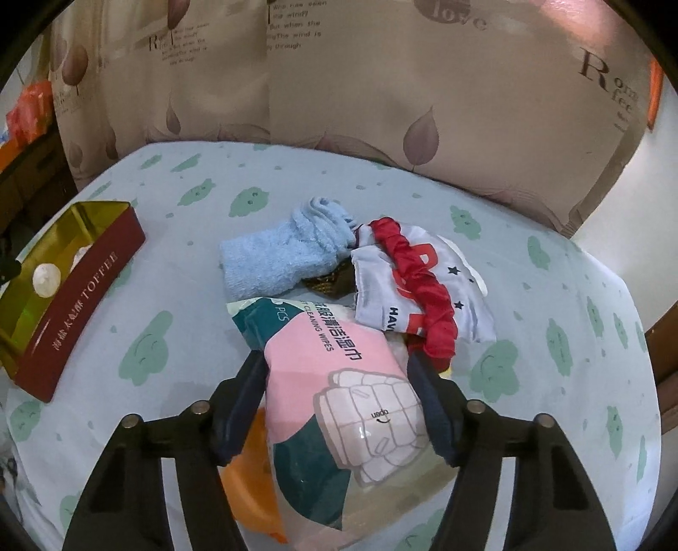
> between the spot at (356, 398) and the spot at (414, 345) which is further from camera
the spot at (414, 345)
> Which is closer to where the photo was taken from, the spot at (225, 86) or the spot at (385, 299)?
the spot at (385, 299)
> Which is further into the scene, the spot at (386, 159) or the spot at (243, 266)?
the spot at (386, 159)
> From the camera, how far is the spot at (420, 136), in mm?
~320 mm
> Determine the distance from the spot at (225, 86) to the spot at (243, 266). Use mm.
~385 mm
